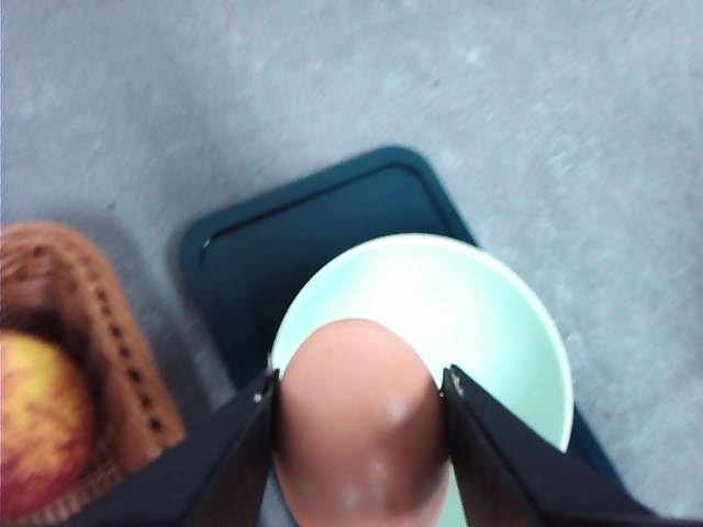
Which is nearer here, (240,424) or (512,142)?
(240,424)

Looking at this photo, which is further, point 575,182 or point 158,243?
point 575,182

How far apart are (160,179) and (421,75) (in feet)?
0.628

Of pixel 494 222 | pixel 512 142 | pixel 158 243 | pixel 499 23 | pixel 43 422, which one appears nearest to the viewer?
pixel 43 422

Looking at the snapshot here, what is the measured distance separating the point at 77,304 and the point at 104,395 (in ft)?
0.135

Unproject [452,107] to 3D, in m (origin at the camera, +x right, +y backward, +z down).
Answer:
(0.061, -0.351, -0.110)

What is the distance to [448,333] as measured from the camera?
0.273 metres

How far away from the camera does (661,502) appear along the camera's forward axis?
0.929ft

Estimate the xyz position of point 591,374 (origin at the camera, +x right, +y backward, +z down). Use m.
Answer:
(0.136, -0.303, 0.068)

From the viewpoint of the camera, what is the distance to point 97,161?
0.978 feet

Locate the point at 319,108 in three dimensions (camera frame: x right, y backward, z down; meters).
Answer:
(-0.031, -0.335, -0.104)

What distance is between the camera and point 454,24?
378 mm

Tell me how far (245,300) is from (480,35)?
265 millimetres

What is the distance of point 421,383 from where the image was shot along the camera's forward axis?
0.116 meters

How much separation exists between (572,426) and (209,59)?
323 mm

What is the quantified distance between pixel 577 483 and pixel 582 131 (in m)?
0.336

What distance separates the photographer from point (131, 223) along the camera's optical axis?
0.947 ft

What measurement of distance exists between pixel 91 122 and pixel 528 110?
29.1 centimetres

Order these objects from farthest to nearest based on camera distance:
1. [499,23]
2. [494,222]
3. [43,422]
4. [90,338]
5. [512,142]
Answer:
1. [499,23]
2. [512,142]
3. [494,222]
4. [90,338]
5. [43,422]

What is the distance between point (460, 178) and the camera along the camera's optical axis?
0.332 meters

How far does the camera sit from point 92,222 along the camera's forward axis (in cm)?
28.5

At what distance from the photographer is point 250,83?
33.4 centimetres
